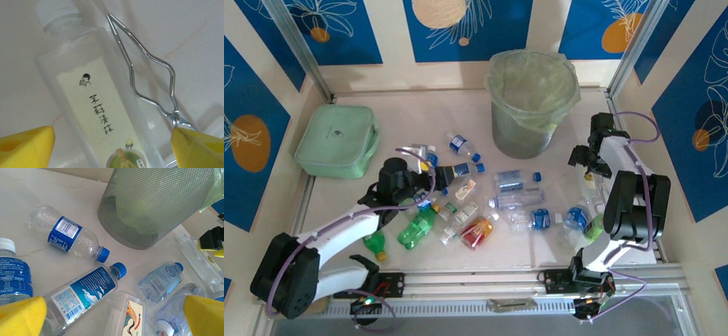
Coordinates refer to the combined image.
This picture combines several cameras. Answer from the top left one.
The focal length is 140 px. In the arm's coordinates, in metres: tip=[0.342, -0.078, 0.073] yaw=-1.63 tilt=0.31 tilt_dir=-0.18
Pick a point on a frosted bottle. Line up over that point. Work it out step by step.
Frosted bottle: at (98, 105)
Where the gripper would land: (113, 131)
Offset right in the image ≈ -0.009 m
Offset up in the image ≈ 0.019 m
Image right, in the arm's axes = (cos(yaw), sin(yaw)) = (cos(-1.63), sin(-1.63)) = (-0.059, -0.998)
Image up, in the arm's axes = (-sin(yaw), cos(yaw)) = (0.998, -0.059)
Move = offset right × image right + offset up × image up = -0.009 × (-0.059, -0.998) + 0.019 × (0.998, -0.059) = (0.019, 0.008) m
New position = tip + move = (0.342, -0.078) + (0.019, 0.008) = (0.361, -0.070) m
Distance to move = √(0.019² + 0.008²) = 0.021 m
Lined up to begin with (within 0.02 m)? 0.021 ≥ 0.02, so no
